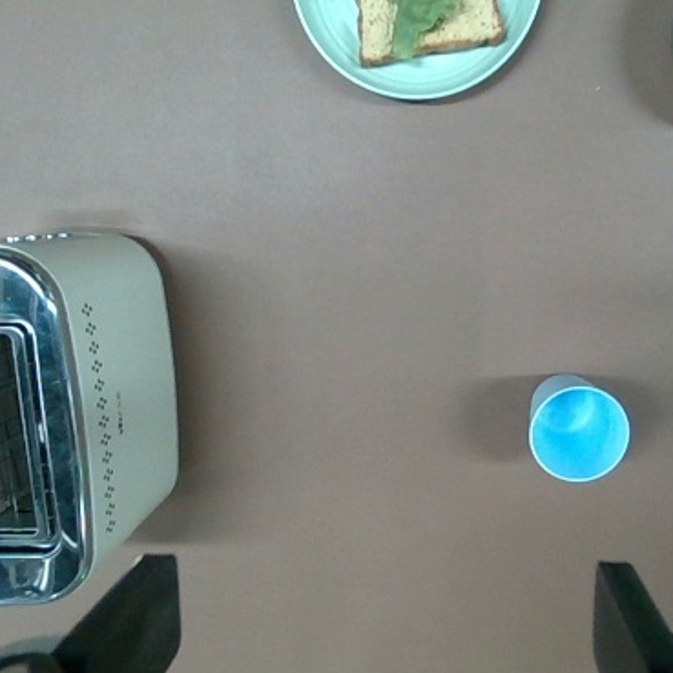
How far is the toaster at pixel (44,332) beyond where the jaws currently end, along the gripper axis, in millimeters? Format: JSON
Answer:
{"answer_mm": 294}
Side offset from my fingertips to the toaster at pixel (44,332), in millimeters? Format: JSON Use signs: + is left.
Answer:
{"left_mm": 241}
